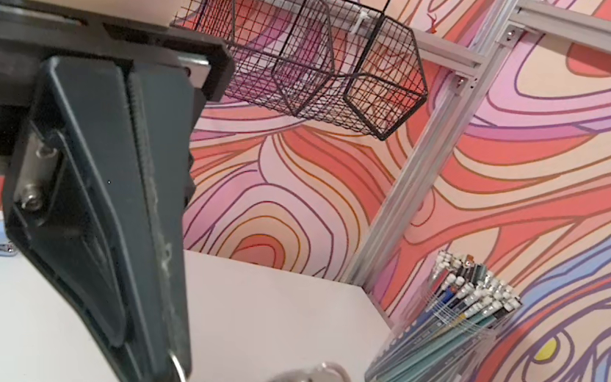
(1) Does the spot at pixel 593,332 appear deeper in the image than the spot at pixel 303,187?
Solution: no
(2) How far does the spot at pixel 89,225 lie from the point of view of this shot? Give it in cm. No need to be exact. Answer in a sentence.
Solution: The range from the camera to the spot at pixel 89,225 is 14 cm.
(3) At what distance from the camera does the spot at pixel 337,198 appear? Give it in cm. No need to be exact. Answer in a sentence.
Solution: The z-distance from the camera to the spot at pixel 337,198 is 87 cm.
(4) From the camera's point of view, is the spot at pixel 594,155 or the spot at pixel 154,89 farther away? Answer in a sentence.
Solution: Between the spot at pixel 154,89 and the spot at pixel 594,155, the object deeper in the scene is the spot at pixel 594,155.
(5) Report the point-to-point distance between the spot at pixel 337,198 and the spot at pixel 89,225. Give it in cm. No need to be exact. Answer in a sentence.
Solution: The spot at pixel 89,225 lies at a distance from the spot at pixel 337,198 of about 74 cm.
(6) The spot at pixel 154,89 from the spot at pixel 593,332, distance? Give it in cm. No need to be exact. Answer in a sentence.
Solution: The straight-line distance between the spot at pixel 154,89 and the spot at pixel 593,332 is 66 cm.
